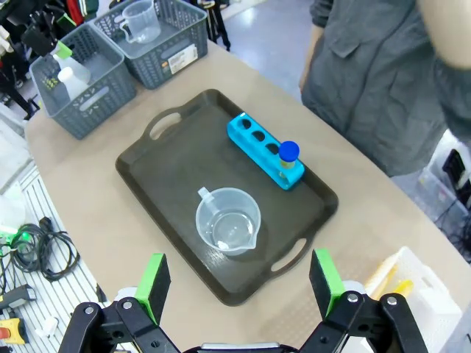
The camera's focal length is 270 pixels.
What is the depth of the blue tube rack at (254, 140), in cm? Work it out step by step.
True span: about 17.2 cm
Opposite edges: (233, 119), (297, 180)
Span in pixels = sqrt((297 - 233)^2 + (180 - 119)^2) = 88 px
Distance = focal length * true span / span in pixels = 270 * 17.2 / 88 = 52.8 cm
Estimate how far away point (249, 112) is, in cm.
59.4
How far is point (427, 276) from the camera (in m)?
0.365
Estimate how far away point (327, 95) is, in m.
0.559
